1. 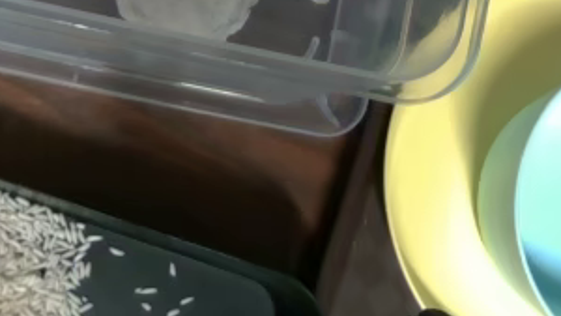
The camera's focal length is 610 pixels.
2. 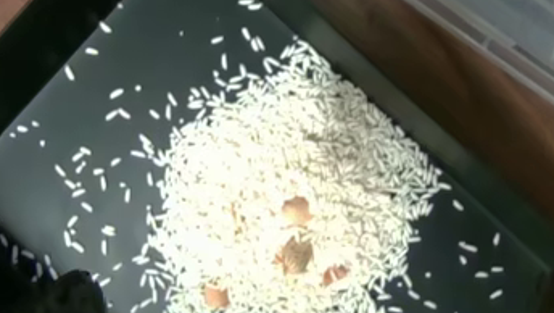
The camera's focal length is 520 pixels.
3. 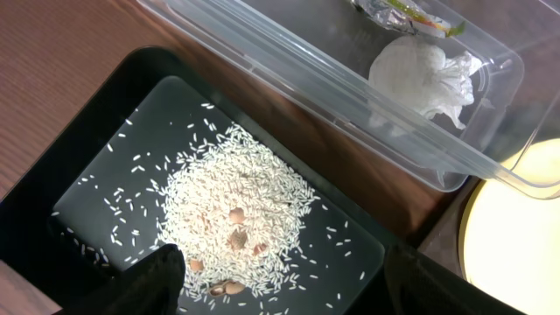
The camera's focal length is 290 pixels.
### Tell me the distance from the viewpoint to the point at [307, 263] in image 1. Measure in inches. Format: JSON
{"value_in": 10.4}

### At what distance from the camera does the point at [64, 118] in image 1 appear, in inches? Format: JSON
{"value_in": 9.6}

